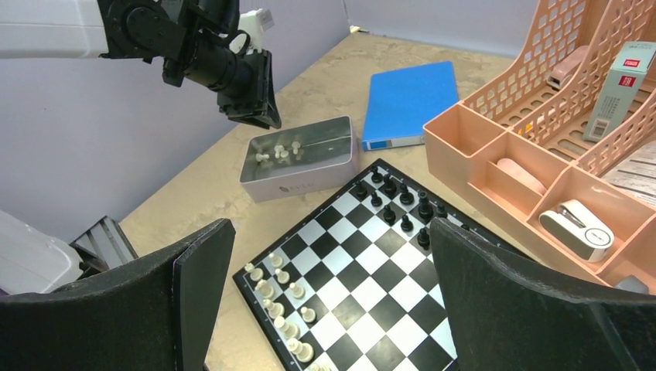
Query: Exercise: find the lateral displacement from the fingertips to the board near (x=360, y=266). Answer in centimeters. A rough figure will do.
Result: Right: 3 centimeters.
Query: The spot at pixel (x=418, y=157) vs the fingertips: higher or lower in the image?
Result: Higher.
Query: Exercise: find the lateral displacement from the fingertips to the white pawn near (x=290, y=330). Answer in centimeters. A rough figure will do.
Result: Left: 5 centimeters.
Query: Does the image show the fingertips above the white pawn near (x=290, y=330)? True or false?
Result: True.
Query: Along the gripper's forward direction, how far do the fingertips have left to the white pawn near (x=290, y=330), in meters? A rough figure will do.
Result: Approximately 0.03 meters.
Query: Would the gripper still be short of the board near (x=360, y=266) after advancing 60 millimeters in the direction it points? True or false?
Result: True.
